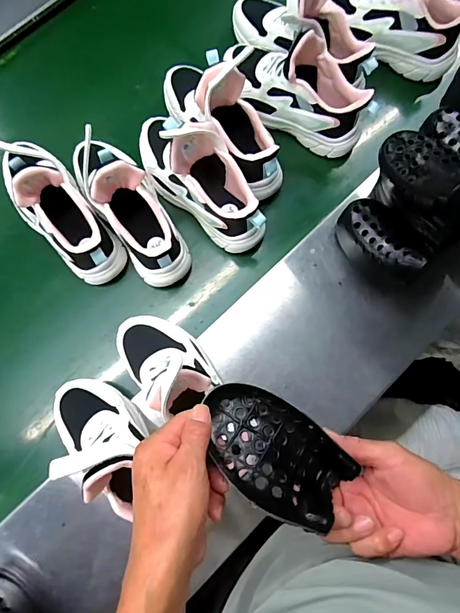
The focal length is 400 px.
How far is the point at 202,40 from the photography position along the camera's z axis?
668mm

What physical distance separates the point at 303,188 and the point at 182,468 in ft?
1.582

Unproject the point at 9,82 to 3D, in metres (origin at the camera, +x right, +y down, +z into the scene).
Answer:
(-0.365, -0.370, 0.668)

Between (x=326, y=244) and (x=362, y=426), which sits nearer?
(x=326, y=244)

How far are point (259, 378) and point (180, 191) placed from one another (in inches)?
11.39

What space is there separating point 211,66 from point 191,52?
18.8 cm

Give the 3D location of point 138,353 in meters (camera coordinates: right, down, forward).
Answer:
(-0.117, 0.060, 0.514)

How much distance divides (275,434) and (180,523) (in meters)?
0.121

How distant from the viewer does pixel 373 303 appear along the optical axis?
0.587m

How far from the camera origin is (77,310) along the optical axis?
602 millimetres

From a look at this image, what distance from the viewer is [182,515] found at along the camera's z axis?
0.282m

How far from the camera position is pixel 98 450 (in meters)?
0.399

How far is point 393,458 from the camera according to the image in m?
0.341

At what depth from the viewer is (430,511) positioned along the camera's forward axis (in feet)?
1.090

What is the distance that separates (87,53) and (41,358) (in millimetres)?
516

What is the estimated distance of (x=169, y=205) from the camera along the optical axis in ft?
2.046

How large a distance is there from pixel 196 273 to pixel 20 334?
0.277 m

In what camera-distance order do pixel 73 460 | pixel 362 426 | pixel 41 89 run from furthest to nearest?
pixel 362 426 → pixel 41 89 → pixel 73 460

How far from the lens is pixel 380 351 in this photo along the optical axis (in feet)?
1.870

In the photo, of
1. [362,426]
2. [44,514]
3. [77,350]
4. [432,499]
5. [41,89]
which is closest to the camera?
[432,499]

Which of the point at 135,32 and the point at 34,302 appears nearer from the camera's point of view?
the point at 34,302

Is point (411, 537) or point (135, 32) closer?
point (411, 537)

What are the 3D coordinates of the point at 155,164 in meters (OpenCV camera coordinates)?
(-0.111, -0.212, 0.602)
